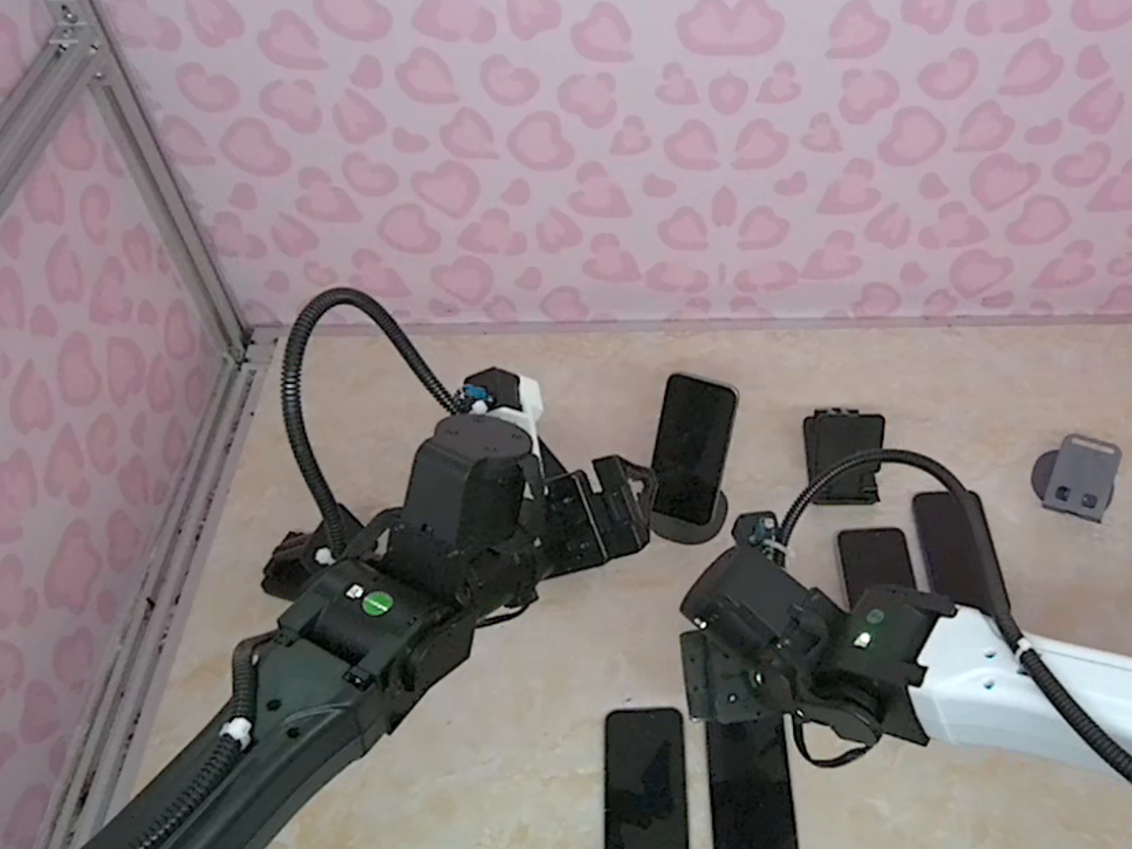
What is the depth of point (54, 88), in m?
0.869
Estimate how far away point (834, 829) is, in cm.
86.0
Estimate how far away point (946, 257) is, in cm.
120.2
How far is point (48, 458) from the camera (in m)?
0.926
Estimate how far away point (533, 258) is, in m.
1.183
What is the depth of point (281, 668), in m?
0.509
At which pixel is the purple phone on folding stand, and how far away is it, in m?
(760, 834), 0.845 m
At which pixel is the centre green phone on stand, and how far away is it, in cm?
(645, 838), 84.5 cm
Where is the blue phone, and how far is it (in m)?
(870, 557), 1.032 m
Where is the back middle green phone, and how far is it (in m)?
(696, 434), 0.995 m
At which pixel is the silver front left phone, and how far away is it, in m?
(948, 532), 1.047 m
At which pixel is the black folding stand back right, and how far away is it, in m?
(829, 431), 1.106 m
